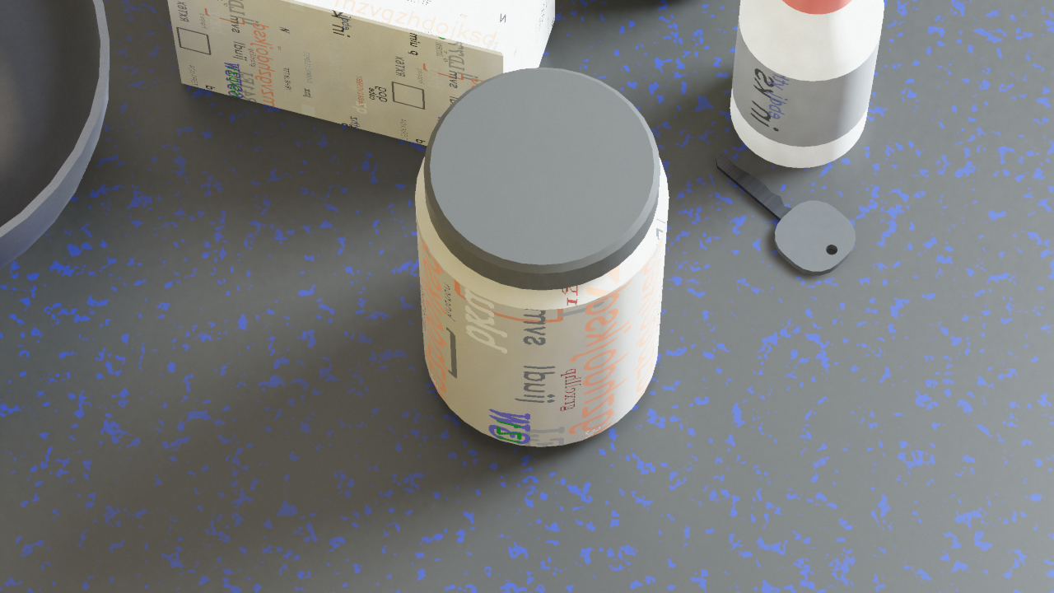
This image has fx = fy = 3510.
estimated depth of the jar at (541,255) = 1.071 meters
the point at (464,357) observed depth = 1.134 meters
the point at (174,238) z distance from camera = 1.217 meters
